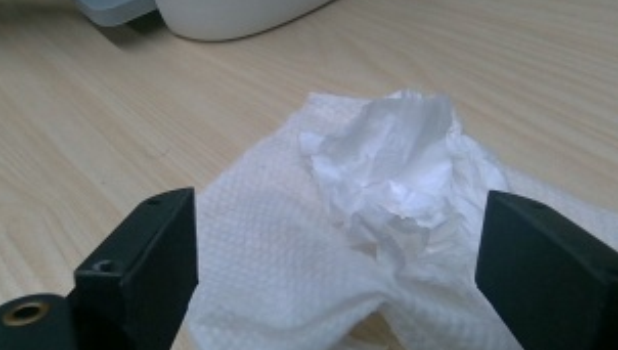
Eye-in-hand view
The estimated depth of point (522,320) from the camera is 8.4 cm.
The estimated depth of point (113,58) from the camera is 25.4 cm.
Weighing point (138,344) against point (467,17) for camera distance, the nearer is point (138,344).
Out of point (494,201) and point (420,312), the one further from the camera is point (420,312).
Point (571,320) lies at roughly 7.2 cm from the camera.
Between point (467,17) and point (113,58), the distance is 20.3 cm.
